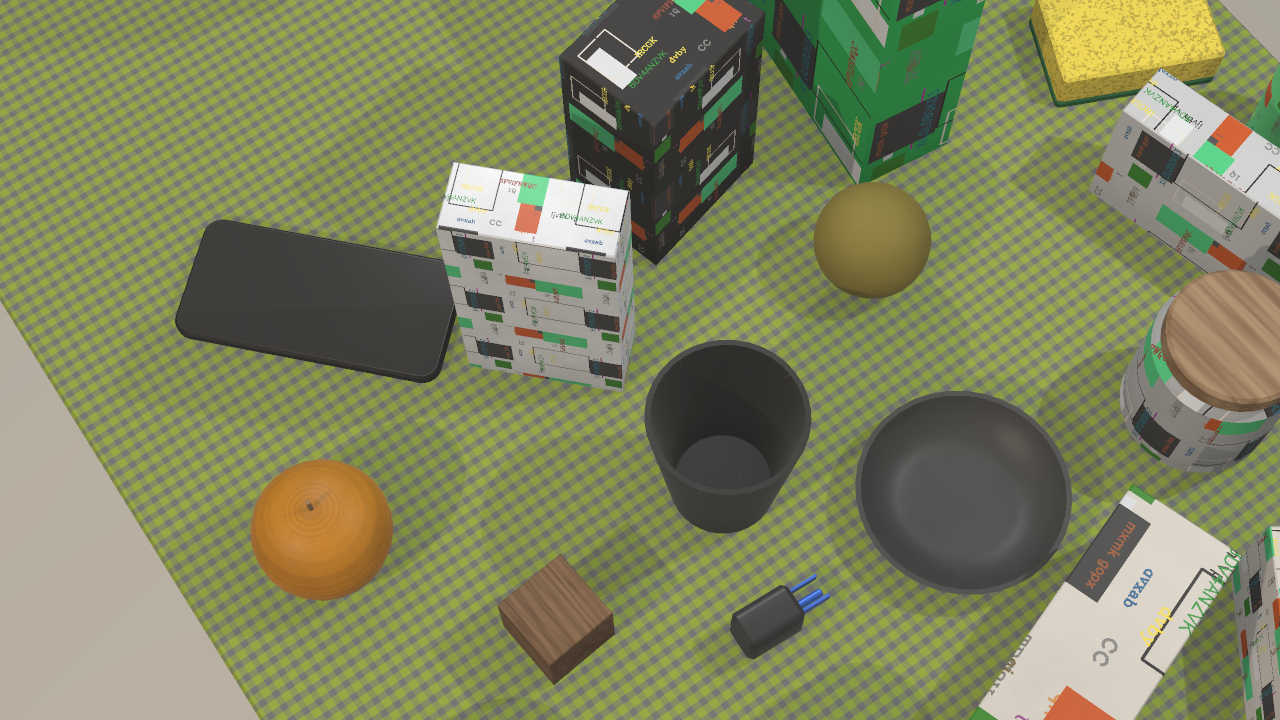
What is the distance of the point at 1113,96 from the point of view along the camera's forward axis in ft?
3.773

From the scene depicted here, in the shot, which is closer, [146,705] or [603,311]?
[603,311]

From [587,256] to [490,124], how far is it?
25.3 cm

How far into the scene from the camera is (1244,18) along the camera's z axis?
1979mm

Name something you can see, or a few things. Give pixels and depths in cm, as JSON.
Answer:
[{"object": "cube", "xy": [557, 619], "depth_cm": 98.5}, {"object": "cup", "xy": [726, 431], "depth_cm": 106.2}]

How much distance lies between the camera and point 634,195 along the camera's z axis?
105.4cm

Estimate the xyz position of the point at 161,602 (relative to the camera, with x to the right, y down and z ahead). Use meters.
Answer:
(-0.441, 0.223, 1.745)

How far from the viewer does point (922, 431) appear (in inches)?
41.74

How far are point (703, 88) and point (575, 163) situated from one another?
0.390 ft

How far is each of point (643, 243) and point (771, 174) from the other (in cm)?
9.6

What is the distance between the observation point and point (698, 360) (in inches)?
38.98

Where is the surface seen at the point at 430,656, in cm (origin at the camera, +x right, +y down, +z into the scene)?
(-11.3, 16.0, 102.2)

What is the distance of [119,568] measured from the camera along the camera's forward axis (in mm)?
1759

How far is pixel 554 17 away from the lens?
3.879 ft

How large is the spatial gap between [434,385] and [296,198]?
15.0cm

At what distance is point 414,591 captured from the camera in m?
1.037

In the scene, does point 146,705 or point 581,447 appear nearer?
point 581,447

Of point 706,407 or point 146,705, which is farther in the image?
point 146,705
